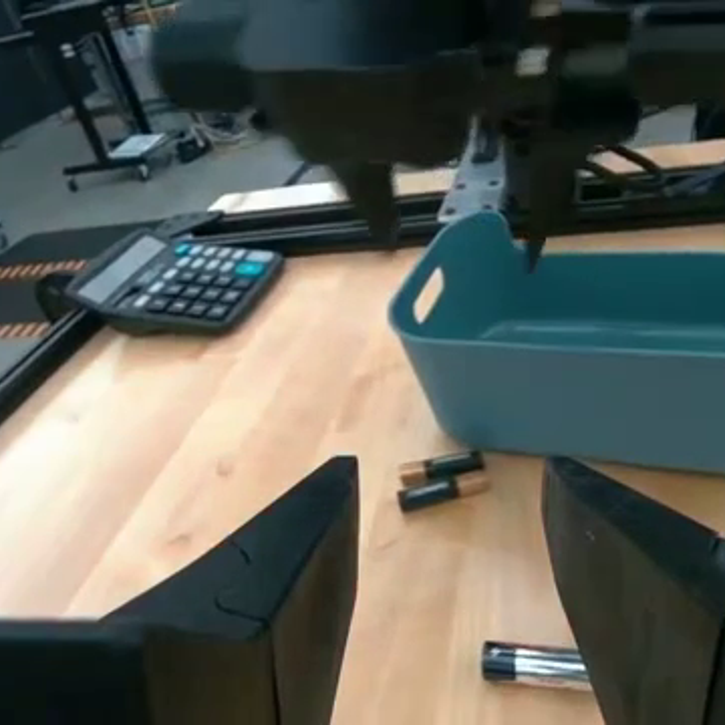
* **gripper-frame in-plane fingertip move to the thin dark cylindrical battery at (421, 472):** left 0.003 meters, then down 0.108 meters
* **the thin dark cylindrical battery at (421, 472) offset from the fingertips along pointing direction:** 0.199 meters
